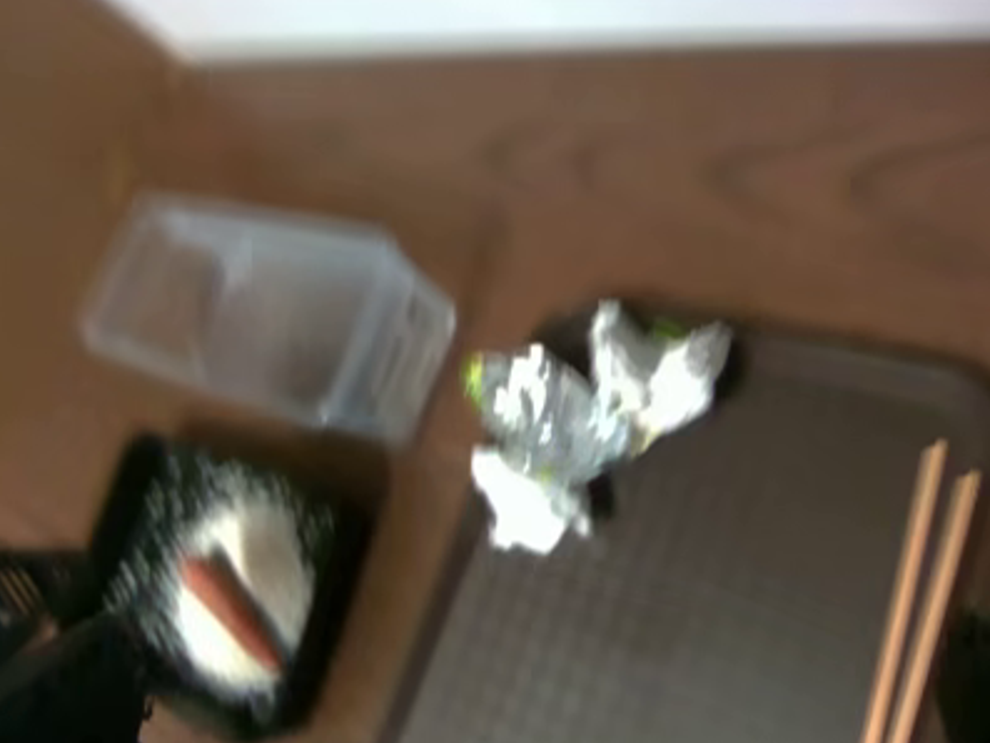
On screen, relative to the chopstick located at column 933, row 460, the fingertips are lower.
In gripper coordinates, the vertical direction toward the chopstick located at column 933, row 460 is down.
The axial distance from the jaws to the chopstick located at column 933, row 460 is 0.295 meters.
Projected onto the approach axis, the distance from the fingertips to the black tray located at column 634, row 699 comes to 0.268 meters.
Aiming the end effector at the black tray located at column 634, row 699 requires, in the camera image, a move down.
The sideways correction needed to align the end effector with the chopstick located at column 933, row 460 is 0.211 meters right.
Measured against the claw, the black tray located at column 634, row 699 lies right.
